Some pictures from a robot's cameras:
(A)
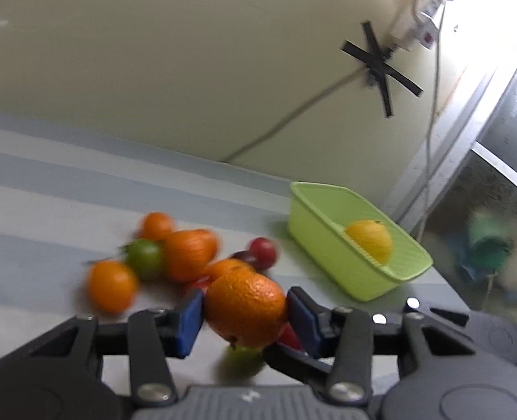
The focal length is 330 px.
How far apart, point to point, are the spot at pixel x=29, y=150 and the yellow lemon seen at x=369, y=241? approximately 38.5 cm
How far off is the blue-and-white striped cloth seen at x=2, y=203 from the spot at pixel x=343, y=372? approximately 26.4 cm
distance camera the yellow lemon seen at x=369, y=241 approximately 35.0 cm
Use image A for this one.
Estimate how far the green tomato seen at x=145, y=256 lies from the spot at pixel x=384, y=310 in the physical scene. approximately 26.6 cm
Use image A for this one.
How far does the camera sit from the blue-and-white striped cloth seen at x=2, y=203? approximately 20.0 cm
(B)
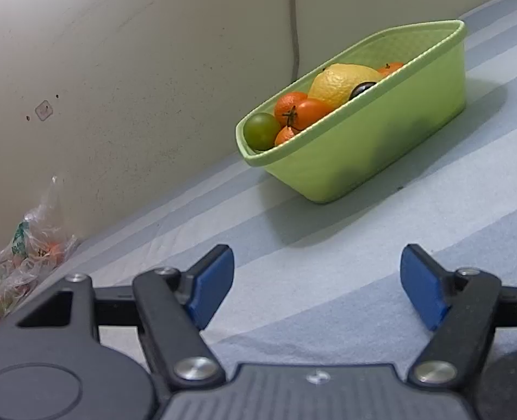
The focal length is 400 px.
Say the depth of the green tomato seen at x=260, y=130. approximately 28.9 cm
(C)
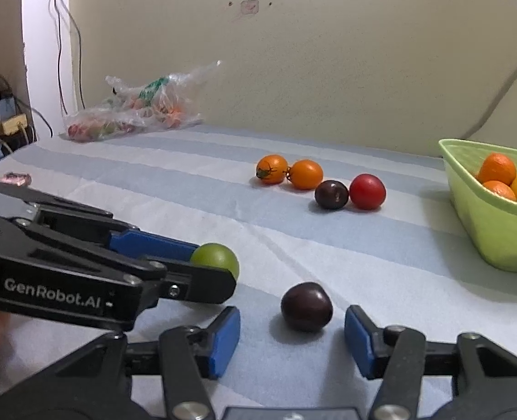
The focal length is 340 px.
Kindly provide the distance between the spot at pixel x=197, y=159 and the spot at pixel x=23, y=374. approximately 31.9 cm
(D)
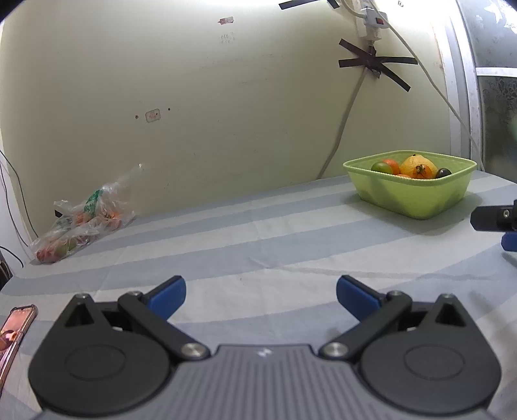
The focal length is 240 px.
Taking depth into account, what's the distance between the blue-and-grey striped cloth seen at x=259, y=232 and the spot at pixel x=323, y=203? approximately 11.6 cm
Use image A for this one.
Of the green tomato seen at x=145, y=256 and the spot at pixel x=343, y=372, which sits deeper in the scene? the green tomato seen at x=145, y=256
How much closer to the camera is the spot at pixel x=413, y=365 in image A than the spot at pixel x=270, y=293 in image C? 11.7 cm
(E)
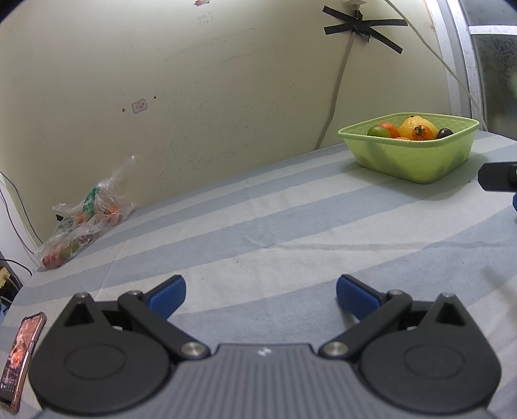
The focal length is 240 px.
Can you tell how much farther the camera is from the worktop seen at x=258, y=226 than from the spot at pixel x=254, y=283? approximately 7.4 cm
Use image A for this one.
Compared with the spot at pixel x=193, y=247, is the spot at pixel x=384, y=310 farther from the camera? yes
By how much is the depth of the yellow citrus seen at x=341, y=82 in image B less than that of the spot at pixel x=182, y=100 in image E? 15.8 cm
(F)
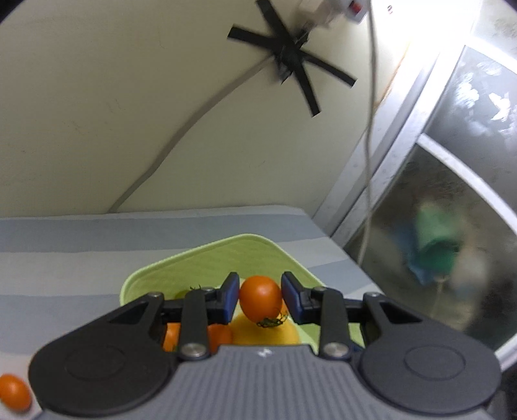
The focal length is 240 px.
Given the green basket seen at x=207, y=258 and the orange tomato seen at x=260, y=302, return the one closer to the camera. the orange tomato
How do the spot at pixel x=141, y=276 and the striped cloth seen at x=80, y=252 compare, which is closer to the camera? the spot at pixel x=141, y=276
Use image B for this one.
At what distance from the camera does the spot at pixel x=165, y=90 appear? approximately 53.0 cm
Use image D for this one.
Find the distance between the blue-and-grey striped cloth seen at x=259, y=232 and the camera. approximately 30.5 cm
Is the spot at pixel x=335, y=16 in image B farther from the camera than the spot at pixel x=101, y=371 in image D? yes
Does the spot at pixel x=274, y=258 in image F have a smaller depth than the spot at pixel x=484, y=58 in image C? yes
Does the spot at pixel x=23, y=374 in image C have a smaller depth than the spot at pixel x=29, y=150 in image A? yes
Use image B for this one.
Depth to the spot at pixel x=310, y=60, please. approximately 48.9 cm
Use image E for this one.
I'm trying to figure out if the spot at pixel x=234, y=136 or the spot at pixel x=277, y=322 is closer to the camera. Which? the spot at pixel x=277, y=322
